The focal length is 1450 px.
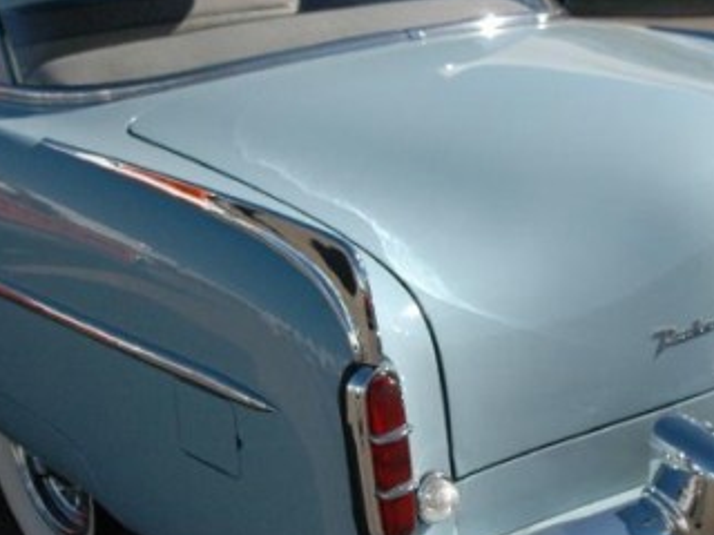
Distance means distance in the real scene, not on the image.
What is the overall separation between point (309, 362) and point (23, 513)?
1.53 metres

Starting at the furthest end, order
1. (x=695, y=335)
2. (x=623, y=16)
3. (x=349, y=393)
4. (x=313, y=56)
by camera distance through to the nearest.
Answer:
(x=623, y=16)
(x=313, y=56)
(x=695, y=335)
(x=349, y=393)

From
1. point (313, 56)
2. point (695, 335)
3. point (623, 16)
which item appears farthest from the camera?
point (623, 16)

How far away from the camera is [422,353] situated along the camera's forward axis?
2.32 m

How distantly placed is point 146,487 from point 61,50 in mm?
1232

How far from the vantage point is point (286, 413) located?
2.30 metres

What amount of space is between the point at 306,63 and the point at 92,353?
1027 mm

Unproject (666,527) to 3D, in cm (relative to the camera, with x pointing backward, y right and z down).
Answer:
(-252, 54, 46)

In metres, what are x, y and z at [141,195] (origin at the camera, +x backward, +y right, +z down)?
(-2.62, -0.39, -0.13)

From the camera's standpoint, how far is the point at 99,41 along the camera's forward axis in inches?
137

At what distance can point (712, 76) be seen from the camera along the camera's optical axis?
10.8 feet

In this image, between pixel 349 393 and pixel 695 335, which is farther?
pixel 695 335

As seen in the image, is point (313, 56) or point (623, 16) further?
point (623, 16)

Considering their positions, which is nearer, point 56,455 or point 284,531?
point 284,531

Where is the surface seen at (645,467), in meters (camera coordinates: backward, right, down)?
(-2.67, 0.54, 0.37)

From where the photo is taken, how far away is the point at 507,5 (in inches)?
155

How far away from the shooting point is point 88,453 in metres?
2.81

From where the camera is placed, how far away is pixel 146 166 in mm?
2773

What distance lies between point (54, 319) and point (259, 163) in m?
0.50

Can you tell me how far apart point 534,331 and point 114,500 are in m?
0.89

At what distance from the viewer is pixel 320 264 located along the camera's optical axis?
229 cm

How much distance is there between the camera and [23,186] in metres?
2.92

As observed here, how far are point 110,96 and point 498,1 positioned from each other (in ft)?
3.96
